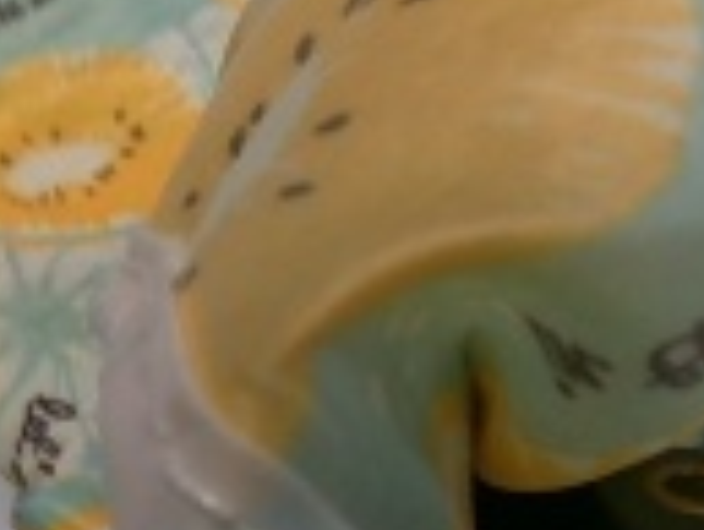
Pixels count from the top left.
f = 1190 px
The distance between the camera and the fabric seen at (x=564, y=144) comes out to 6.6 centimetres.
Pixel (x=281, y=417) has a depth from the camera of 6.5 centimetres.
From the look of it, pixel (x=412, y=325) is 6.7 centimetres from the camera.
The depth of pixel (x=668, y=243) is 6.6 centimetres.
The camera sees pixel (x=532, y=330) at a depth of 6.9 centimetres.
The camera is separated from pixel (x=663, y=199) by 6.5 centimetres.
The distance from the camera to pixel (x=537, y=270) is 6.6 centimetres.
